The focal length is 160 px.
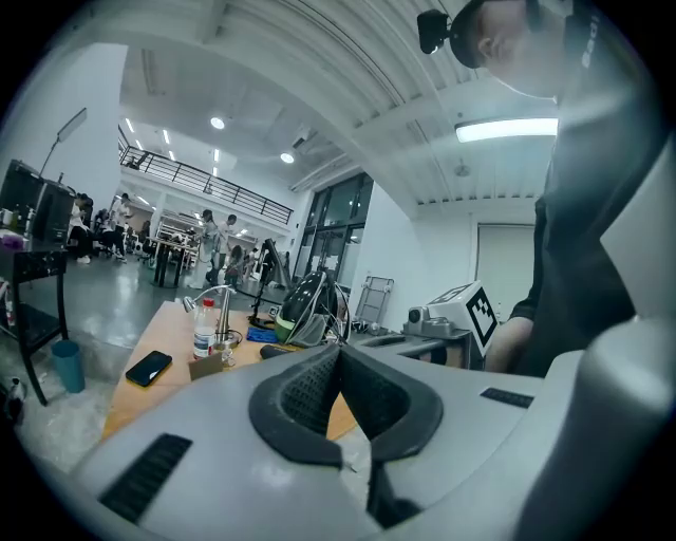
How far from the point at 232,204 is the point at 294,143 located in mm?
2860

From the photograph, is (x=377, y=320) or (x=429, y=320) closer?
(x=429, y=320)

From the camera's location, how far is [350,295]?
3583 millimetres

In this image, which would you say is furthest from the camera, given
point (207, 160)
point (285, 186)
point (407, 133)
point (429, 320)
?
point (285, 186)

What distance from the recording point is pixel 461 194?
2.127 m

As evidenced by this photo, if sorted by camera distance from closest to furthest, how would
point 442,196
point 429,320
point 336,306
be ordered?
point 429,320, point 336,306, point 442,196

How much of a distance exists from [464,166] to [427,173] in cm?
68.3

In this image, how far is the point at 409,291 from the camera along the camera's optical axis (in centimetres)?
271.8

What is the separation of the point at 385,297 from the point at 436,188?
2.130 metres

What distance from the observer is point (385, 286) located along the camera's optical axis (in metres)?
3.025

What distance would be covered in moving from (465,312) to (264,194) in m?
6.618

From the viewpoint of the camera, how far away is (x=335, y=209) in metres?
4.900

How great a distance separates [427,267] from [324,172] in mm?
4364

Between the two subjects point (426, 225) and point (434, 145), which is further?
point (426, 225)

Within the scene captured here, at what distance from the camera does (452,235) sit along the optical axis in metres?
2.374

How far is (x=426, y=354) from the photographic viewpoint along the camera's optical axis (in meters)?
0.124

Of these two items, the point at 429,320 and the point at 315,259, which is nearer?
the point at 429,320

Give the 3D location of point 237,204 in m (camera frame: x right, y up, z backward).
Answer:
(-3.513, 2.250, -4.734)

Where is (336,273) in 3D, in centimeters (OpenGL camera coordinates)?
(-7.3, -9.8, -433.7)

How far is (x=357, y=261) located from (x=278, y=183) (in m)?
4.678

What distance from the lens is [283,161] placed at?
5.031 metres

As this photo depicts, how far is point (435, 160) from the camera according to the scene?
1.648 meters

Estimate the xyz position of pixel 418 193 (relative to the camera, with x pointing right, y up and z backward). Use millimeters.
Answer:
(1398, 1331, -2478)
